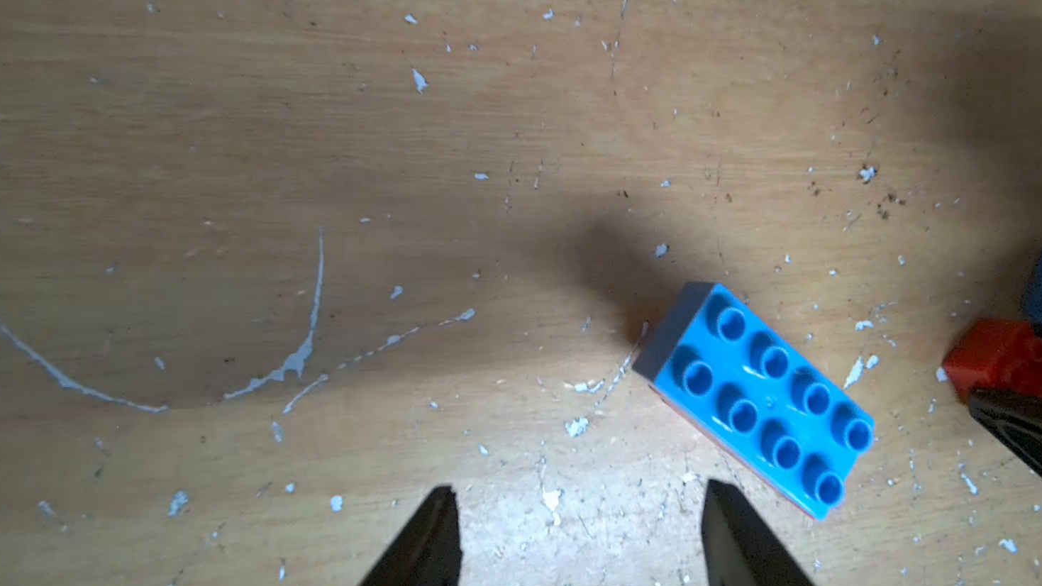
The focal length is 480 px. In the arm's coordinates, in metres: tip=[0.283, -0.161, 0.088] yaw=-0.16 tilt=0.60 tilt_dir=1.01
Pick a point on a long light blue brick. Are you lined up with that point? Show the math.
Long light blue brick: at (761, 396)
Where the gripper would land if lowered vertically: (515, 402)
Gap right in the image ≈ 0.072 m
Gap up in the image ≈ 0.007 m
Image right, in the arm's axes = (cos(yaw), sin(yaw)) = (cos(-0.16), sin(-0.16)) = (0.987, -0.159)
Image up, in the arm's axes = (-sin(yaw), cos(yaw)) = (0.159, 0.987)
Move = gap right · image right + gap up · image up = 0.072 · (0.987, -0.159) + 0.007 · (0.159, 0.987) = (0.072, -0.005) m
Goal = tip + move = (0.283, -0.161) + (0.072, -0.005) = (0.355, -0.166) m
Distance to move = √(0.072² + (-0.005)²) = 0.072 m
Lined up (within 0.02 m)? 0.072 ≥ 0.02, so no
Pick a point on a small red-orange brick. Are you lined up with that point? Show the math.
Small red-orange brick: at (997, 366)
Where the gripper would land if lowered vertically: (515, 402)
Gap right in the image ≈ 0.199 m
Gap up in the image ≈ 0.006 m
Image right, in the arm's axes = (cos(yaw), sin(yaw)) = (cos(-0.16), sin(-0.16)) = (0.987, -0.159)
Image up, in the arm's axes = (-sin(yaw), cos(yaw)) = (0.159, 0.987)
Move = gap right · image right + gap up · image up = 0.199 · (0.987, -0.159) + 0.006 · (0.159, 0.987) = (0.197, -0.026) m
Goal = tip + move = (0.283, -0.161) + (0.197, -0.026) = (0.480, -0.187) m
Distance to move = √(0.197² + (-0.026)²) = 0.199 m
Lined up (within 0.02 m)? 0.199 ≥ 0.02, so no
